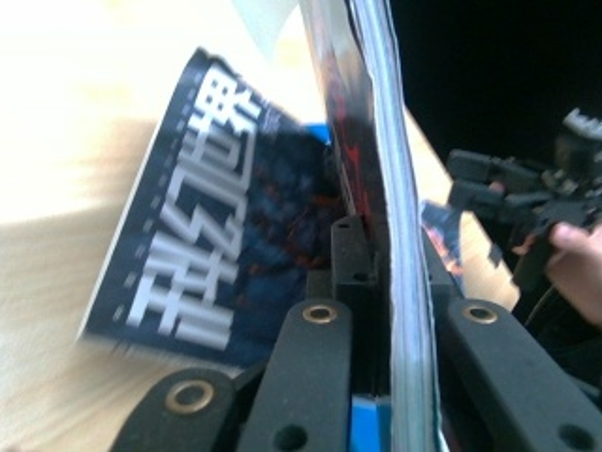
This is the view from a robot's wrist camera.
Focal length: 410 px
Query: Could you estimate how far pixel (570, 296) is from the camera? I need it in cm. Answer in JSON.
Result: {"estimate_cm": 37.0}
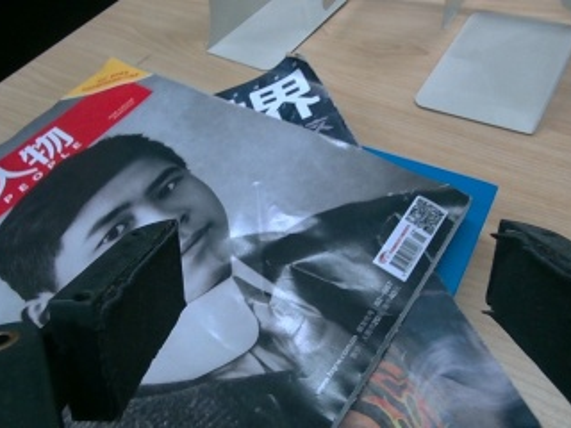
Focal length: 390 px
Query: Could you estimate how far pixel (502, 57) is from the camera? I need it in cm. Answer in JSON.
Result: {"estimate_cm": 29.0}
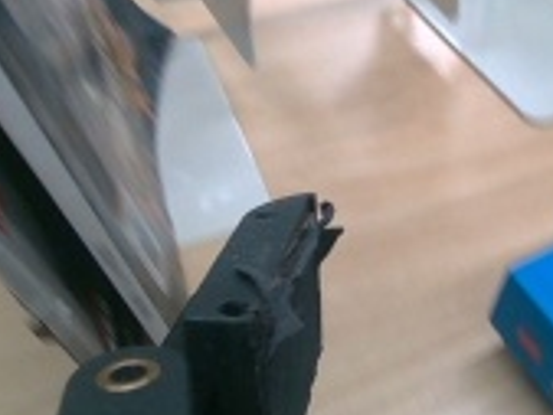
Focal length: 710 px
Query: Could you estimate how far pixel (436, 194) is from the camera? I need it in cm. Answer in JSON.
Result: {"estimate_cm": 30.3}
